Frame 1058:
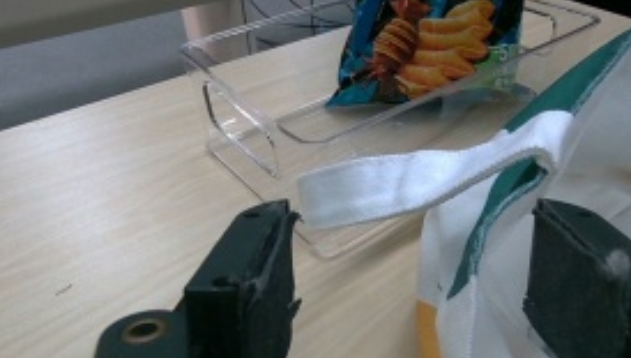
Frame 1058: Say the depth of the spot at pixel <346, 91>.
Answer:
0.381 metres
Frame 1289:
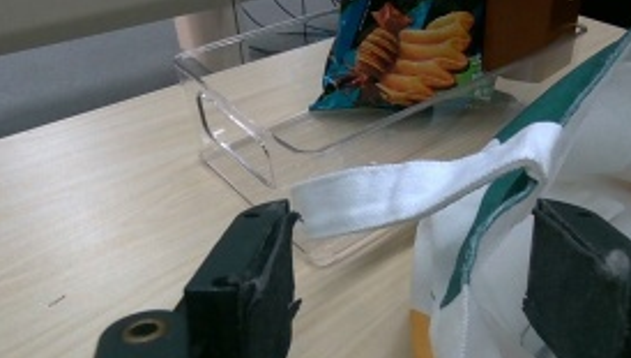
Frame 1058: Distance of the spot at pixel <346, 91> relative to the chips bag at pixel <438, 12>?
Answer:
0.088 metres
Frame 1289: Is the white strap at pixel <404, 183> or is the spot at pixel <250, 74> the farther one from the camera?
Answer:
the spot at pixel <250, 74>
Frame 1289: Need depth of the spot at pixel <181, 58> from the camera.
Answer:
0.327 metres
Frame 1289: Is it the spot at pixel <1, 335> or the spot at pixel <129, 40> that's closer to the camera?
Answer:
the spot at pixel <1, 335>
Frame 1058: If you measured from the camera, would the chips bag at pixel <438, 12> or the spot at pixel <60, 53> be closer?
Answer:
the chips bag at pixel <438, 12>
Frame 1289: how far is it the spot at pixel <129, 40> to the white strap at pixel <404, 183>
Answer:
2.305 metres
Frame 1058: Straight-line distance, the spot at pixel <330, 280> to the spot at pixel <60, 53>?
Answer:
2.135 metres
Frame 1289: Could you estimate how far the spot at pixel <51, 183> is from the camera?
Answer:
0.364 metres
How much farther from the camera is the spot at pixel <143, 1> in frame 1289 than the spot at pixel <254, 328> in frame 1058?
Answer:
1.393 metres
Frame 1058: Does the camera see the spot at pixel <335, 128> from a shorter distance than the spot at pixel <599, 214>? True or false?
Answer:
false
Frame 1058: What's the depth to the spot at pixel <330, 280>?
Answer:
0.268 metres
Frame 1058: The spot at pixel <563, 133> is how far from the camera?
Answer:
0.136 metres
